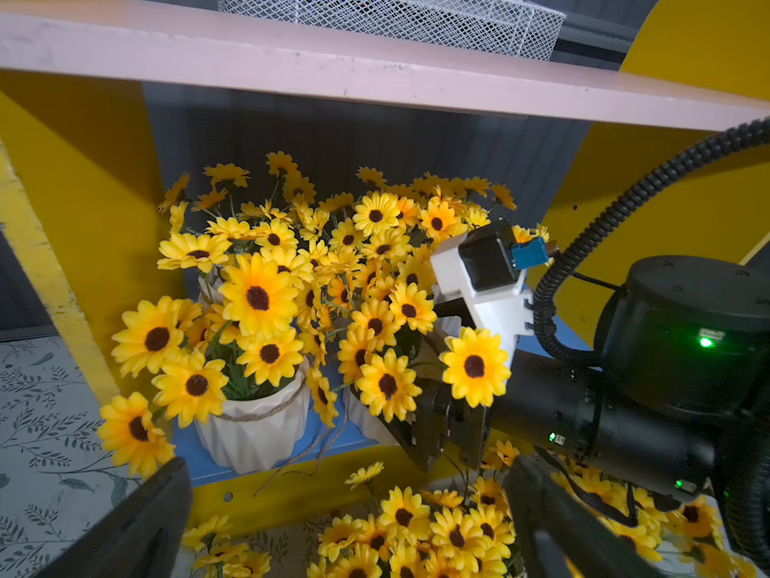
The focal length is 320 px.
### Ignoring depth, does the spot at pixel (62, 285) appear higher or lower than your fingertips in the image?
The spot at pixel (62, 285) is higher in the image.

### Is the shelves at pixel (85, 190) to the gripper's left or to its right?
Left!

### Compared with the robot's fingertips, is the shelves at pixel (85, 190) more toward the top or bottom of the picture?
The shelves at pixel (85, 190) is closer to the top edge than the robot's fingertips.

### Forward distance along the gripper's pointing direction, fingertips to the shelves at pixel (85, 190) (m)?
The shelves at pixel (85, 190) is 0.09 meters ahead.

